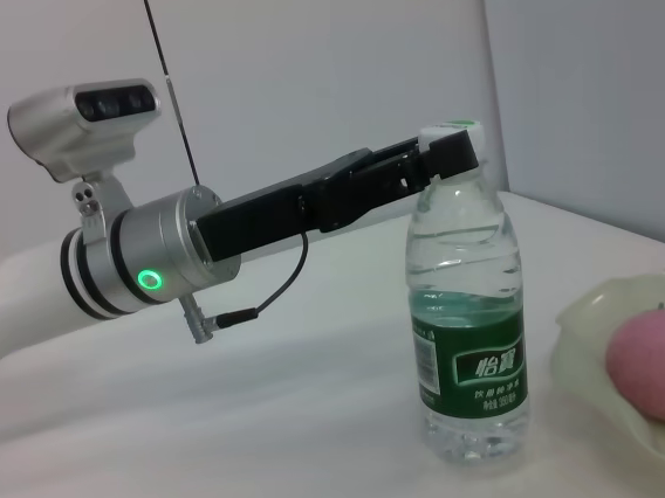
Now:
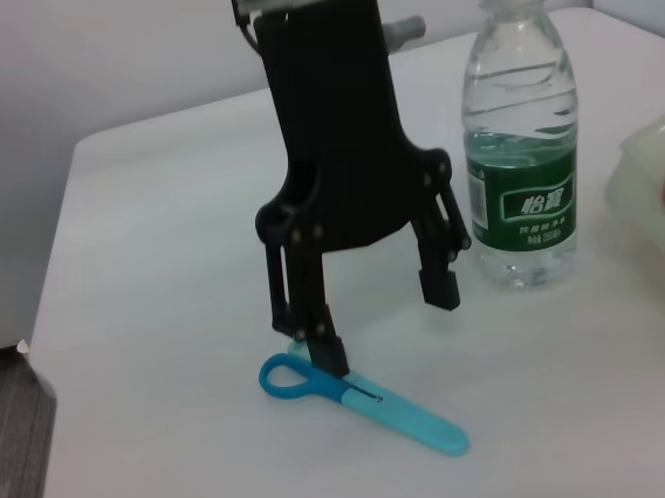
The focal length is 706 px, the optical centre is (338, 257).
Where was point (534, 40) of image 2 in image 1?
[476, 204]
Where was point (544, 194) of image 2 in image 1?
[498, 355]
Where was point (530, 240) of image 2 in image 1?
[486, 405]
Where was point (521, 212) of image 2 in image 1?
[475, 374]
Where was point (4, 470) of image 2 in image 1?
out of view
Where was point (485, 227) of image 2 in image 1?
[436, 392]
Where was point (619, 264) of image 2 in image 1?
[577, 432]
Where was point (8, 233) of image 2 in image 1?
out of view
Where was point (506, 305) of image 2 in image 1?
[463, 479]
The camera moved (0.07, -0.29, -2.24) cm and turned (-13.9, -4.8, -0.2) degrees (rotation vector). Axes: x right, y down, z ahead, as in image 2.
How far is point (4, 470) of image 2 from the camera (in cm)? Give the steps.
In image 1: out of view, so can't triangulate
Depth by eye ≈ 127.3 cm
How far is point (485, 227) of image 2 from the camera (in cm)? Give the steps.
In image 1: (436, 392)
Lens distortion: small
Corrected for the turn = (436, 392) rotated by (13.9, 4.8, 0.2) degrees = (495, 220)
Parallax in x = 495 - 485 = 10 px
Pixels from centre = 495 - 338 = 157 px
Depth = (focal length * move right - pixels from centre * move ahead) / parallax = (706 * 0.07 - 157 * (-2.24)) / 10 = (49.42 - (-351.68)) / 10 = 401.1 / 10 = 40.1 cm
